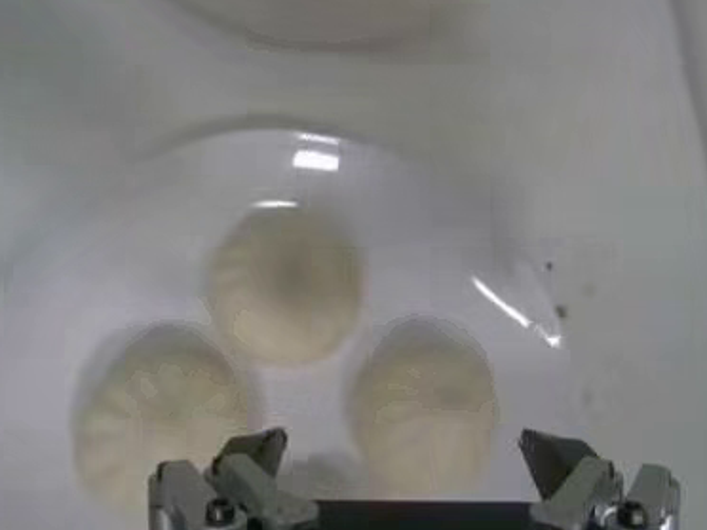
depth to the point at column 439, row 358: 13.6 in
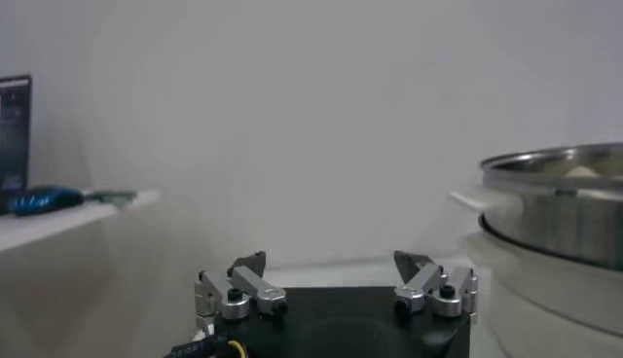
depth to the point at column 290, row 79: 25.2 in
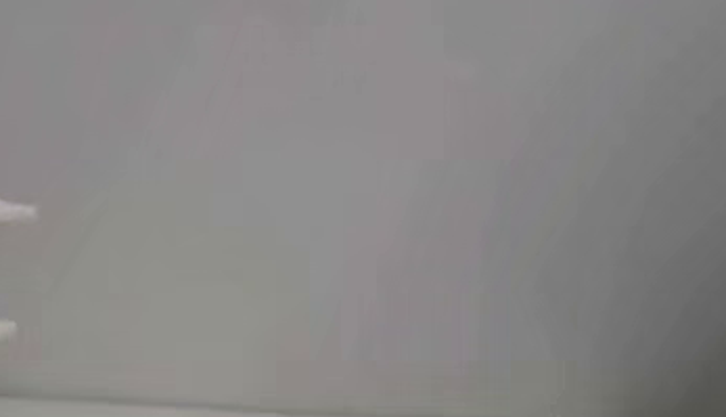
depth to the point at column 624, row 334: 26.0 in
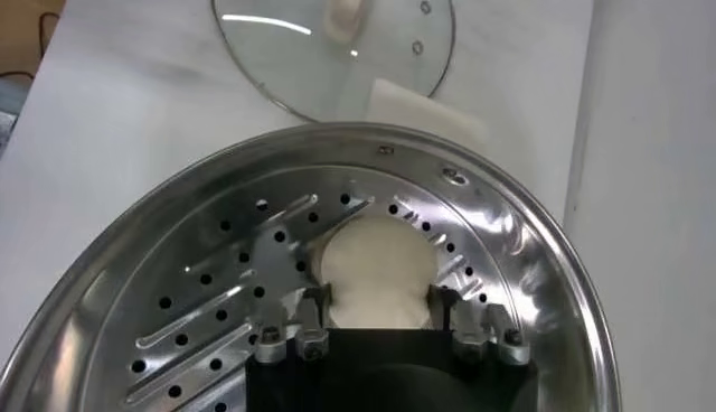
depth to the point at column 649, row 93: 18.4 in
